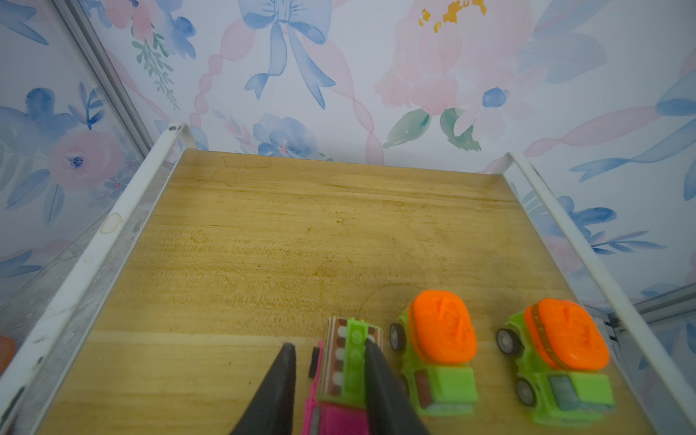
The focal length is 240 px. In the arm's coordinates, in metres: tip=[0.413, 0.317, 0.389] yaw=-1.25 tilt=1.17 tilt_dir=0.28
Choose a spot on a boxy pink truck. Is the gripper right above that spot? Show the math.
Boxy pink truck: pixel (343, 358)
Going straight down, the gripper lands at: (326, 356)
Offset right in the image ≈ 0.005 m
Offset up in the image ≈ -0.003 m
Image right, in the arm's axes = (cos(yaw), sin(yaw)) = (cos(-1.25), sin(-1.25)) = (0.315, -0.949)
Image up, in the arm's axes = (-sin(yaw), cos(yaw)) = (0.949, 0.315)
Move = offset right * image right + offset up * image up = 0.005 * (0.315, -0.949) + (-0.003) * (0.949, 0.315) = (-0.001, -0.006) m
Target = tip + move = (0.413, 0.317) + (-0.001, -0.006) = (0.412, 0.311) m
Length of the move = sqrt((-0.001)^2 + (-0.006)^2) = 0.006 m
Lined up (within 0.02 m)? 0.006 < 0.02, so yes
